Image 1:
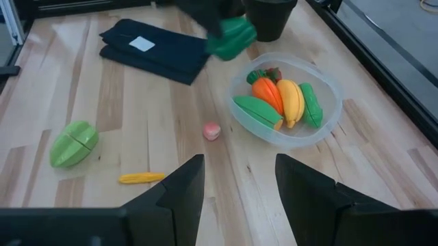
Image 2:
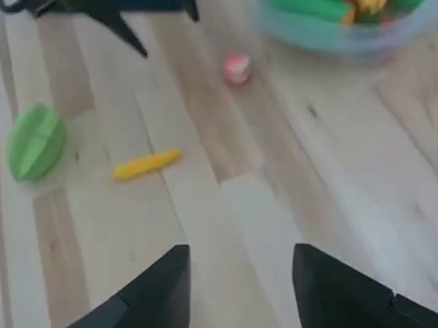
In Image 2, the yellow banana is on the left.
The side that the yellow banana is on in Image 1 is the right.
